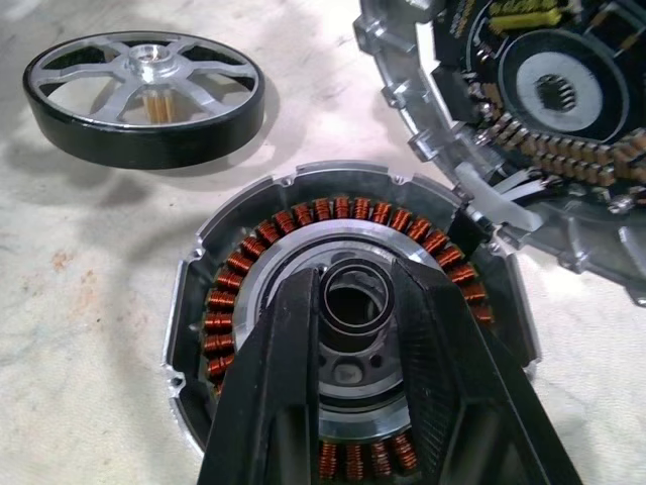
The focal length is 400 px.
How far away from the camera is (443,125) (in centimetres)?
9.8

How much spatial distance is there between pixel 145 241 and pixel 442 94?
0.104m

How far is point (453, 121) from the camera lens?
0.096 metres

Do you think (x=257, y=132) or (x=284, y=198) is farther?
(x=257, y=132)

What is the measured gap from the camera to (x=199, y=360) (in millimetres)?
102

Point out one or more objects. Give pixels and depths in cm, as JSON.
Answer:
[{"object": "motor housing", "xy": [237, 304], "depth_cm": 10.7}]

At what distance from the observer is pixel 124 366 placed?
0.383 ft

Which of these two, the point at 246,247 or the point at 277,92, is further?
the point at 277,92

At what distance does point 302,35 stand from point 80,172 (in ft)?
0.376

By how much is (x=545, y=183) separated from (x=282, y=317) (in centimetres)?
6.3

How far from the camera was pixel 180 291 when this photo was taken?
101 mm

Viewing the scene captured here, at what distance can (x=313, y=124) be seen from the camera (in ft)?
0.536

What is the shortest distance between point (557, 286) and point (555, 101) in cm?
7.6

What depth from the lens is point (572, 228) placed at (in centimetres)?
8.6

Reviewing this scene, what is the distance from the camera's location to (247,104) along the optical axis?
0.463 feet

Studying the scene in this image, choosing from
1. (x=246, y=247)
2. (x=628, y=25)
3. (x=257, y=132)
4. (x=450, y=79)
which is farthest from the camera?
(x=257, y=132)

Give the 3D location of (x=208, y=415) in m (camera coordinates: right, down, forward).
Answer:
(-0.026, 0.042, 0.095)

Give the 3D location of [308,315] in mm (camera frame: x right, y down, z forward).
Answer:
(-2, 14, 74)
